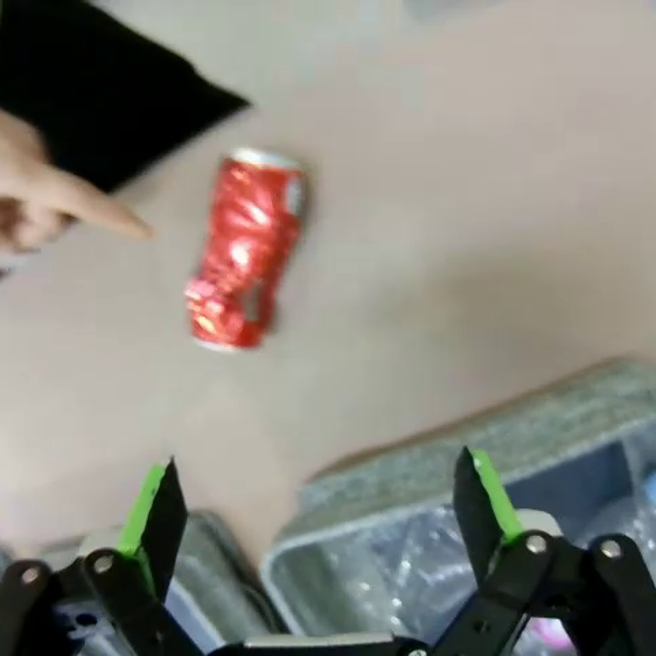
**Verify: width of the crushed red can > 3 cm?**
yes

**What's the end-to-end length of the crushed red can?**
about 12.6 cm

